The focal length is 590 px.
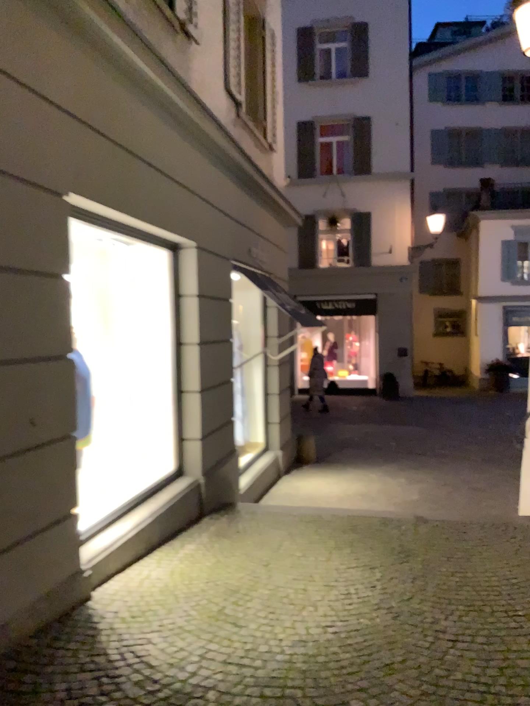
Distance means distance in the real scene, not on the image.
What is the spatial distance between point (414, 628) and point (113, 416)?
2.97 m

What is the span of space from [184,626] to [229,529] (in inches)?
63.4

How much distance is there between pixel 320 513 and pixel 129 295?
2.39m

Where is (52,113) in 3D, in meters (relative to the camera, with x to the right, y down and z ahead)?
(-1.01, -1.11, 2.83)

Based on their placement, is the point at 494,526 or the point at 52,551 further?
the point at 494,526

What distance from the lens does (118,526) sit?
3529mm

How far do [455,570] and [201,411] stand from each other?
7.59 feet

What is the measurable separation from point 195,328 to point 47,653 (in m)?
2.89

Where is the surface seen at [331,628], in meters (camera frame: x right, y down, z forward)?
(0.32, 1.33, 2.78)

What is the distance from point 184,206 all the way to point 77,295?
44.9 inches

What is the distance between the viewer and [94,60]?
10.5 ft

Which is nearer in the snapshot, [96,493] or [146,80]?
[146,80]

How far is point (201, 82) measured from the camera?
4.74 metres

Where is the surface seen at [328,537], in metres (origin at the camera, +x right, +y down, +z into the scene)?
(0.46, 1.36, 4.19)

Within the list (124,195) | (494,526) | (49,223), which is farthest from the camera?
(494,526)

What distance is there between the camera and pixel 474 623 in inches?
112

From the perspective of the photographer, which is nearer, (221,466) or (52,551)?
(52,551)

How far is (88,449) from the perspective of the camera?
4738 mm

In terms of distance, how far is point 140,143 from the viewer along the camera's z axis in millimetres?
3787

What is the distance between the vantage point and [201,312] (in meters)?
5.00

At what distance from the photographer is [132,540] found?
3660mm

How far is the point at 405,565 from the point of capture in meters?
3.63

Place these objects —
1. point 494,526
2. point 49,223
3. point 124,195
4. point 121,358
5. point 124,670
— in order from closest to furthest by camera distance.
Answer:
1. point 124,670
2. point 49,223
3. point 124,195
4. point 494,526
5. point 121,358
